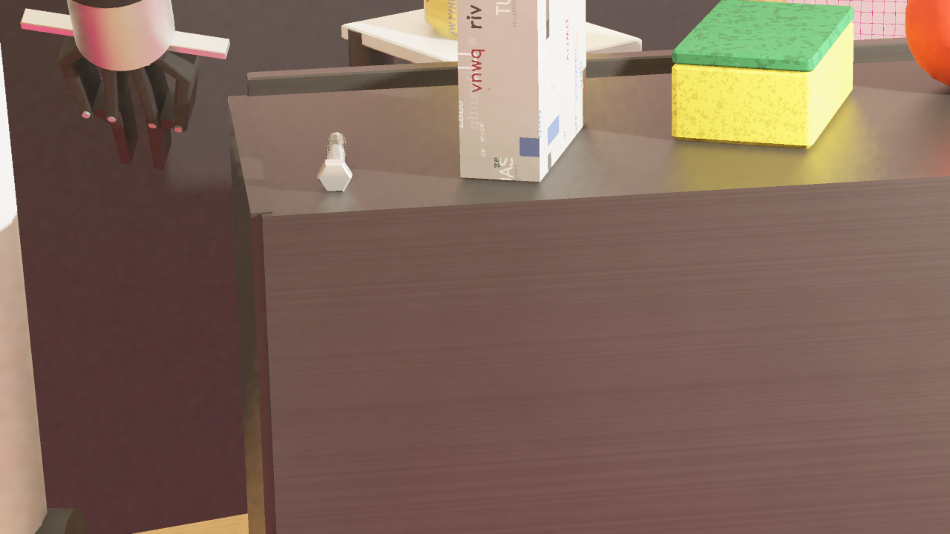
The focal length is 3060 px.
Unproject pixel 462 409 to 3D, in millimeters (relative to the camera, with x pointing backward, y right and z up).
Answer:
(-1273, -5, -59)

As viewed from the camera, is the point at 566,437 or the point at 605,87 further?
the point at 605,87

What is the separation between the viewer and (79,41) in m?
1.662

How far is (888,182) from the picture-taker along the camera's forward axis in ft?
4.151

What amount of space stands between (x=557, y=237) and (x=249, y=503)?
270 mm

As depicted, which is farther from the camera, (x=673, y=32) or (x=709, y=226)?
(x=673, y=32)

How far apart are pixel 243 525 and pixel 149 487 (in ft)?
0.885

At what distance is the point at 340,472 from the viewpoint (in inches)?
50.20

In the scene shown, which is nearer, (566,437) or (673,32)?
(566,437)

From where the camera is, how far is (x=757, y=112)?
4.293ft

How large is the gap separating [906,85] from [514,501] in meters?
0.279

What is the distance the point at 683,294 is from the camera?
1.270 meters

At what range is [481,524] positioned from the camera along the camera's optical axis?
1291 mm

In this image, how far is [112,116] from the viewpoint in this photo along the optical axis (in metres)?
1.731

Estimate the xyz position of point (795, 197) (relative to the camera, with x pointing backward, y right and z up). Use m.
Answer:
(-1.262, 0.132, 0.029)

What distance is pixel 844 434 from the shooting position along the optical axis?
129.9 cm

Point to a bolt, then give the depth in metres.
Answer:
[335, 165], 1.260 metres
